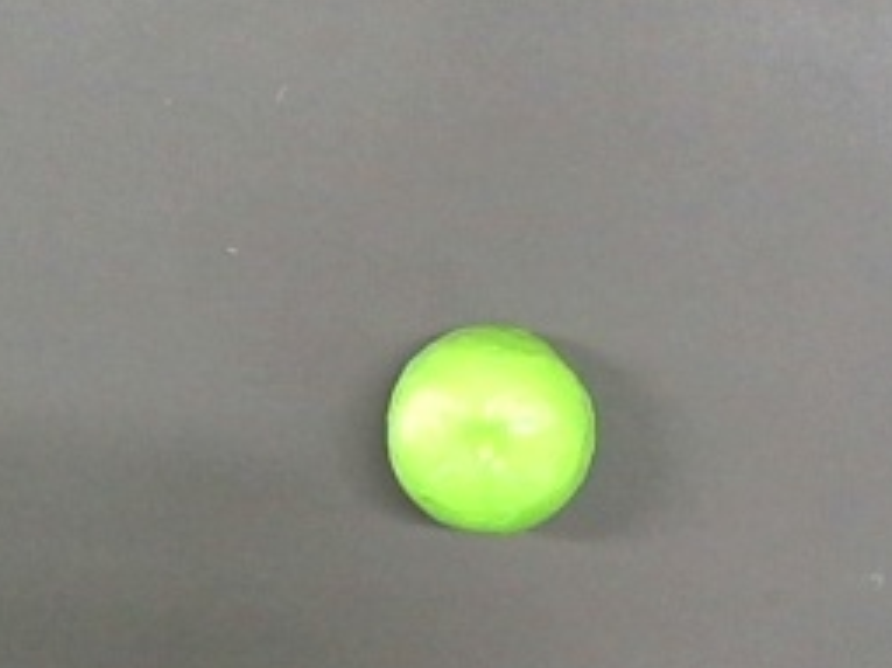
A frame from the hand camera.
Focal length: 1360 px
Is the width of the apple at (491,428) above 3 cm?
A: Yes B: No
A: Yes
